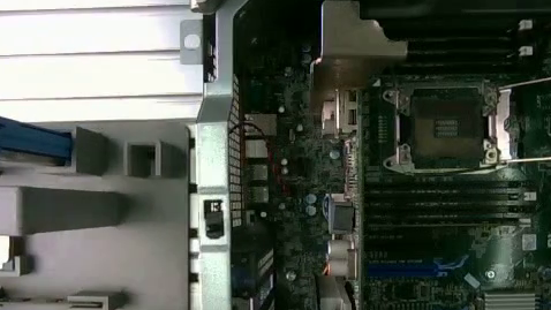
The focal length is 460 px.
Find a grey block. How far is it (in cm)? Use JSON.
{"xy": [9, 211], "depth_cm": 26.0}
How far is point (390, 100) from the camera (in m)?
0.37
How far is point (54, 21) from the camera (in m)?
0.41
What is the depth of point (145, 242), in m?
0.40
